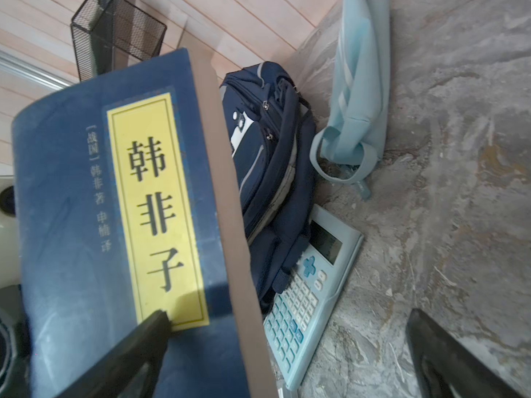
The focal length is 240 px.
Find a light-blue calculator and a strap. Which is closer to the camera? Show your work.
Light-blue calculator: at (296, 319), depth ≈ 25.1 cm
Strap: at (369, 160), depth ≈ 20.9 cm
Comparison: 20.9 < 25.1
Closer to the camera: strap
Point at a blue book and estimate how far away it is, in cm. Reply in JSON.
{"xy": [122, 248], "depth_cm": 9.7}
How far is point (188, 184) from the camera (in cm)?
9.8
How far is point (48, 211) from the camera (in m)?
0.107
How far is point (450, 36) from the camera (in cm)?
22.1
